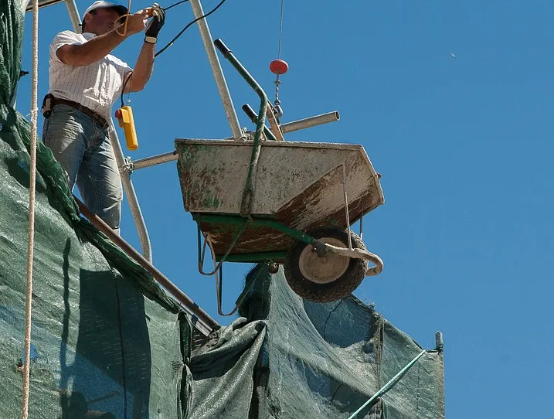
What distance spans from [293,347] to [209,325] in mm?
1085

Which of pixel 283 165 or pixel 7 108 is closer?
pixel 7 108

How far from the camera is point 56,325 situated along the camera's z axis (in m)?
11.4

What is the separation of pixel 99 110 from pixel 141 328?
6.45ft

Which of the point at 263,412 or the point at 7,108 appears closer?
the point at 7,108

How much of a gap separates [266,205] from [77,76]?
1278 mm

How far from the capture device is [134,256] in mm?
13957

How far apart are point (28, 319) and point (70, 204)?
2.34 metres

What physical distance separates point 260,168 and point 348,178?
1.63ft

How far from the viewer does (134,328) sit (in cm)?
1267

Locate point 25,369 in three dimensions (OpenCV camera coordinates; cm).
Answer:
(-91, 58, 927)

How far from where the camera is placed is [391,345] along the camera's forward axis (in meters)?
18.9

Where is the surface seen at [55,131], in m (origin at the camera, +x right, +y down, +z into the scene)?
(-1.21, -0.43, 13.91)

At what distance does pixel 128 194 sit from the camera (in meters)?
21.5

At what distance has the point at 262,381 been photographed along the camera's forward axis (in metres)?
15.7

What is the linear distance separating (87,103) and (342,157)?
4.75ft

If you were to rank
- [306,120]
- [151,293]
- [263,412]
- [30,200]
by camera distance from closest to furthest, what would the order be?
1. [30,200]
2. [151,293]
3. [263,412]
4. [306,120]

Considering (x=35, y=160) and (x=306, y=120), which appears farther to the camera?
(x=306, y=120)

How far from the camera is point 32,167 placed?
398 inches

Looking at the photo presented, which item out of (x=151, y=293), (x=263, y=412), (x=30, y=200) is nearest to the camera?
(x=30, y=200)

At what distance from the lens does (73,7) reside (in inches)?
842

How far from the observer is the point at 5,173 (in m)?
10.9

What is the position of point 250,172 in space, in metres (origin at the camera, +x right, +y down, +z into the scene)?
(-0.15, -0.21, 14.23)
